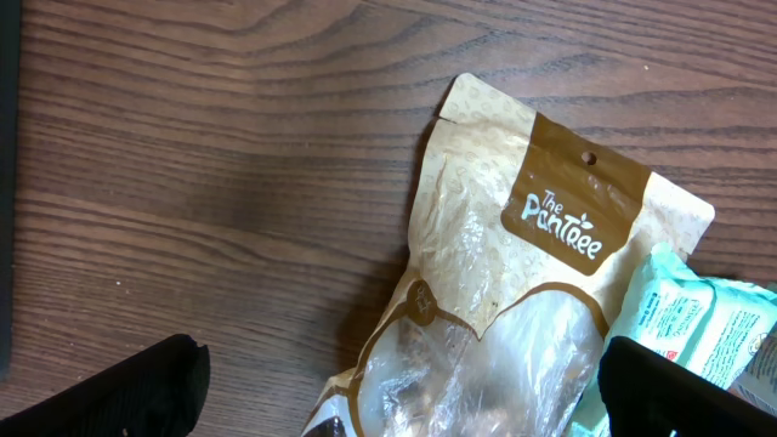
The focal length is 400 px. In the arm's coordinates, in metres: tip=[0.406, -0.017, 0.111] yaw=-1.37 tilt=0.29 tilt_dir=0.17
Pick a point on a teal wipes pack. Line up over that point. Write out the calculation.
Teal wipes pack: pixel (702, 319)
Going straight down, the gripper lands at: (386, 246)
Offset right in the picture ~ 0.147 m
Offset up in the picture ~ -0.025 m
Picture right, in the arm's axes = (cos(yaw), sin(yaw)) = (cos(-1.37), sin(-1.37)) = (0.199, -0.980)
Picture up, in the arm's axes = (-sin(yaw), cos(yaw)) = (0.980, 0.199)
Move = offset right * picture right + offset up * picture up = 0.147 * (0.199, -0.980) + (-0.025) * (0.980, 0.199) = (0.005, -0.149) m
Target = tip + move = (0.406, -0.017) + (0.005, -0.149) = (0.411, -0.166) m
Length of the move = sqrt(0.005**2 + (-0.149)**2) = 0.149 m
Already lined up (within 0.02 m)? 0.149 >= 0.02, so no
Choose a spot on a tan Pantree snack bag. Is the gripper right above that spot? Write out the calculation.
Tan Pantree snack bag: pixel (543, 214)
Going straight down, the gripper lands at: (386, 246)
Offset right in the picture ~ 0.072 m
Offset up in the picture ~ 0.022 m
Picture right, in the arm's axes = (cos(yaw), sin(yaw)) = (cos(-1.37), sin(-1.37)) = (0.199, -0.980)
Picture up, in the arm's axes = (-sin(yaw), cos(yaw)) = (0.980, 0.199)
Move = offset right * picture right + offset up * picture up = 0.072 * (0.199, -0.980) + 0.022 * (0.980, 0.199) = (0.036, -0.066) m
Target = tip + move = (0.406, -0.017) + (0.036, -0.066) = (0.442, -0.083) m
Length of the move = sqrt(0.036**2 + (-0.066)**2) = 0.075 m
Lined up (within 0.02 m)? 0.075 >= 0.02, so no
